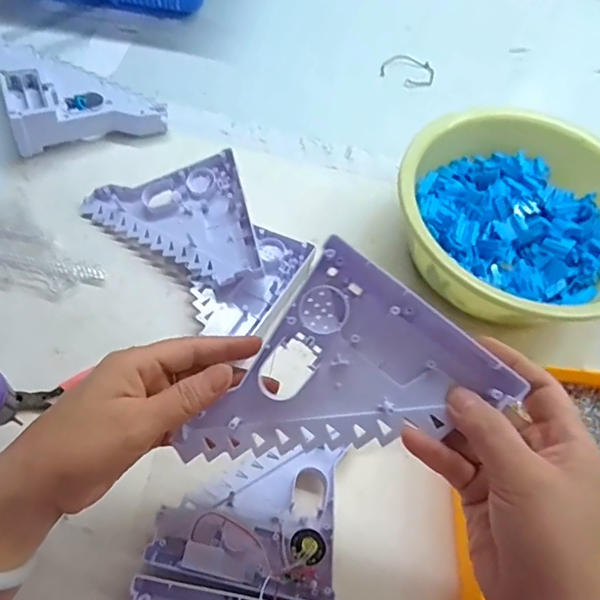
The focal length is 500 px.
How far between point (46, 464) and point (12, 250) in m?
0.292

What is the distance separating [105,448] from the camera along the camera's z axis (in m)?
0.249

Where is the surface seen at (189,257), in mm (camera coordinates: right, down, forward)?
(-104, -38, 471)

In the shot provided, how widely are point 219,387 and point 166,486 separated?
15.0 centimetres

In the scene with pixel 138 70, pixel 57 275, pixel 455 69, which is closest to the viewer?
pixel 57 275

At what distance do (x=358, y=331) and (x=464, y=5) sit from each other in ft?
2.190

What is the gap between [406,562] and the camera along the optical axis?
1.245 feet

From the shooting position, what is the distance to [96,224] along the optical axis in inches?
19.53

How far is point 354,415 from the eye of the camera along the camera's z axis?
29.6 centimetres

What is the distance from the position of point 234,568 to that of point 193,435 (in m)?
0.115

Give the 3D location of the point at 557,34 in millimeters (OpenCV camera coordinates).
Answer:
(343, -353, 766)

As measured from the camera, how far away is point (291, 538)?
35.8 cm

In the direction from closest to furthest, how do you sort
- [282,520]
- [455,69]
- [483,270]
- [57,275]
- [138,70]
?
1. [282,520]
2. [57,275]
3. [483,270]
4. [138,70]
5. [455,69]

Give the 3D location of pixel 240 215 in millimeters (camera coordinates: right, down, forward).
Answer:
(-58, -79, 490)

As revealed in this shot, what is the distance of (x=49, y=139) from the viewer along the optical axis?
0.524m

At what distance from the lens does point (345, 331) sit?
303mm

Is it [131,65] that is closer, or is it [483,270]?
[483,270]

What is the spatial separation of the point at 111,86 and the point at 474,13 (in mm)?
520

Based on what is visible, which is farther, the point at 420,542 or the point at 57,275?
the point at 57,275

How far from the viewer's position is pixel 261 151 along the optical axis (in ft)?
1.923

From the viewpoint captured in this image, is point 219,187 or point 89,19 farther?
point 89,19

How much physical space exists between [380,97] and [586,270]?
1.029 ft

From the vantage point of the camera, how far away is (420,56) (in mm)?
708
